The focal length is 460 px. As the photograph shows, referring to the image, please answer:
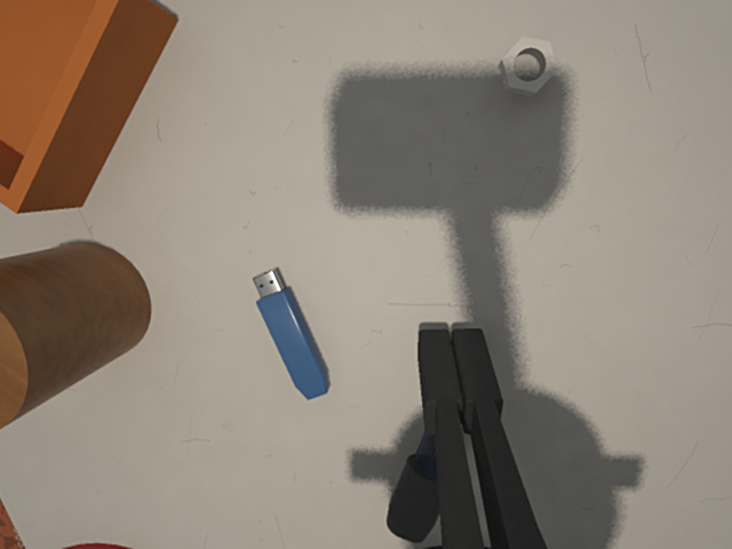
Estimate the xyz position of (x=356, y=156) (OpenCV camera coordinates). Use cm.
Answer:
(-0.3, -3.6, 13.8)

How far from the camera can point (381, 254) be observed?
0.14 m

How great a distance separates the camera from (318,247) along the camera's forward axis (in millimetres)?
146

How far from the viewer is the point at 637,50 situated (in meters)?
0.12

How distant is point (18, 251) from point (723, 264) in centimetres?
22.5

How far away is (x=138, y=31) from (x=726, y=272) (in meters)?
0.18

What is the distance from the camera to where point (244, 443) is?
0.541ft

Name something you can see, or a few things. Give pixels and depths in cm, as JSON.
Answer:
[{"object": "tray", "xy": [7, 81], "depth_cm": 14.3}, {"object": "nut", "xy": [541, 57], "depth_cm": 12.2}, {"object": "plug", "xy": [292, 335], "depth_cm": 14.6}, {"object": "cylinder", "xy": [12, 333], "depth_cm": 10.7}]

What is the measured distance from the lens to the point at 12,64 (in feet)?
0.47

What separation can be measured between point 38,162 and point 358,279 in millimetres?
93

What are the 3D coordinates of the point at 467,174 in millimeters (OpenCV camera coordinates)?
(30, -30, 135)

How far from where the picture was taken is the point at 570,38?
0.408 feet

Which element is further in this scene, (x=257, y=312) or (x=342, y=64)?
(x=257, y=312)

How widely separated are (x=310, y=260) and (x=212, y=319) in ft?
0.13

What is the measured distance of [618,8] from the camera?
0.12m

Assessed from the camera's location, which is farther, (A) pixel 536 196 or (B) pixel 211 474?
(B) pixel 211 474

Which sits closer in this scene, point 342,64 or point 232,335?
point 342,64

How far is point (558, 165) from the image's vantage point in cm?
13.2
